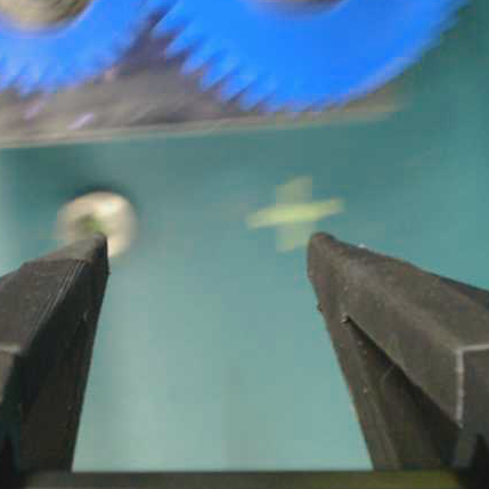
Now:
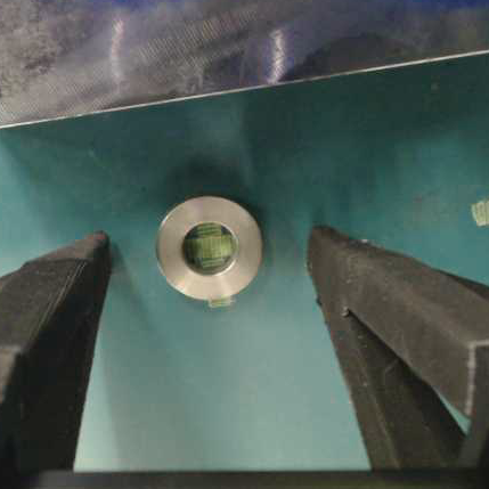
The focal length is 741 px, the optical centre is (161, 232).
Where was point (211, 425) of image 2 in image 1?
[100, 341]
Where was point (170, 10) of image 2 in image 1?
[78, 86]
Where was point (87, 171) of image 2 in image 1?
[27, 175]
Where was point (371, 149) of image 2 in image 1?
[202, 171]
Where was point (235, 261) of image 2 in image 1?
[117, 235]
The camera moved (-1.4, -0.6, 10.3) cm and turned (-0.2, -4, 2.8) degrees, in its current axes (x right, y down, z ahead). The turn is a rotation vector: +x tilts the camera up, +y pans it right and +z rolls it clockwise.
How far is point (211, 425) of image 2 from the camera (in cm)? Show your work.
In image 1: (100, 341)
Lens distortion: small
Without the rotation = (100, 341) rotated by (0.2, 4, -2.8) degrees = (157, 340)
Disparity in y = 340 - 425 = -85 px
Pixels from centre = 340 - 232 = 108 px
Depth = (focal length · move down - pixels from centre · move ahead) / disparity = (741 · (-0.6) - 108 · 10.3) / (-85) = (-444.6 - 1112.4) / (-85) = -1557 / (-85) = 18.3 cm
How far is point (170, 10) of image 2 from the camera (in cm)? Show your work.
In image 1: (78, 86)
Lens distortion: small
Without the rotation = (78, 86) rotated by (0.2, 4, -2.8) degrees = (123, 87)
Disparity in y = 87 - 10 = 77 px
Pixels from centre = 87 - 232 = -145 px
Depth = (focal length · move down - pixels from centre · move ahead) / disparity = (741 · (-0.6) - (-145) · 10.3) / 77 = (-444.6 - (-1493.5)) / 77 = 1048.9 / 77 = 13.6 cm
